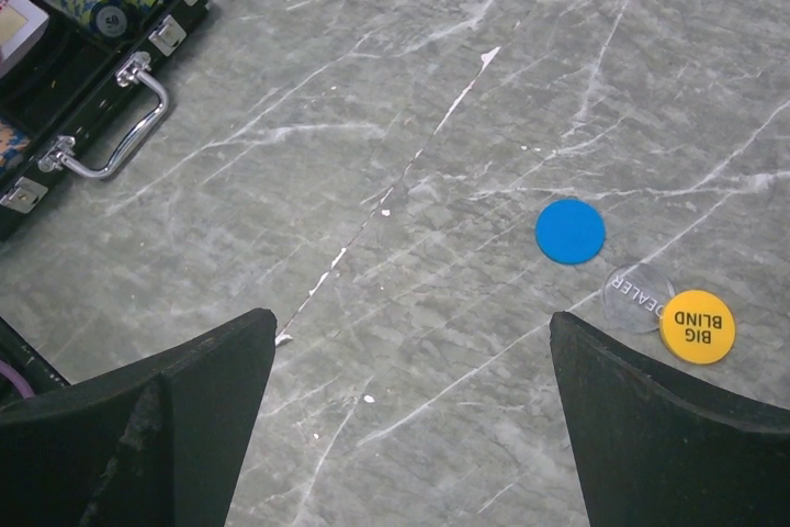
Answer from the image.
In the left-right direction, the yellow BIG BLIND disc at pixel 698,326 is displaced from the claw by 7.5in right.
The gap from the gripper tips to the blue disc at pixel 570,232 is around 9.4in.
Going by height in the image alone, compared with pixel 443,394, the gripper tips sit higher.
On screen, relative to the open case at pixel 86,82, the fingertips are lower.
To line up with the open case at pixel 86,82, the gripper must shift left.
